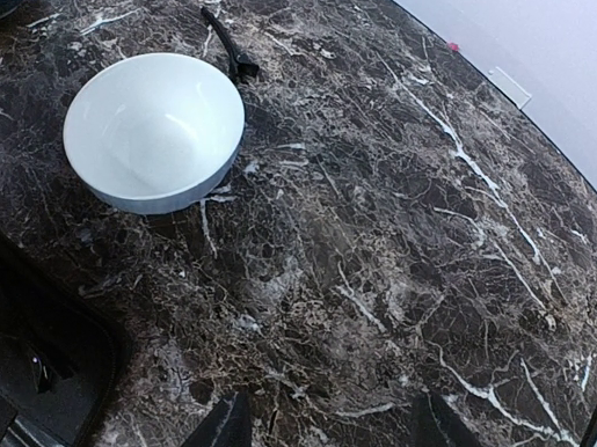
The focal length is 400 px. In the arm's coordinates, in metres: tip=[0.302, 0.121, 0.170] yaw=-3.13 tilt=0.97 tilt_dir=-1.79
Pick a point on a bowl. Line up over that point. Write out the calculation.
Bowl: at (153, 125)
Going straight down, the gripper lands at: (254, 405)
Offset right in the image ~ -0.094 m
Offset up in the image ~ 0.185 m
Image right, in the arm's axes = (cos(yaw), sin(yaw)) = (cos(-3.13), sin(-3.13)) = (-1.000, -0.012)
Image up, in the arm's axes = (-sin(yaw), cos(yaw)) = (0.012, -1.000)
Move = offset right * image right + offset up * image up = -0.094 * (-1.000, -0.012) + 0.185 * (0.012, -1.000) = (0.096, -0.184) m
New position = tip + move = (0.302, 0.121) + (0.096, -0.184) = (0.398, -0.063) m
Length of the move = sqrt(0.096**2 + (-0.184)**2) = 0.208 m
Already lined up (within 0.02 m)? 0.208 >= 0.02, so no
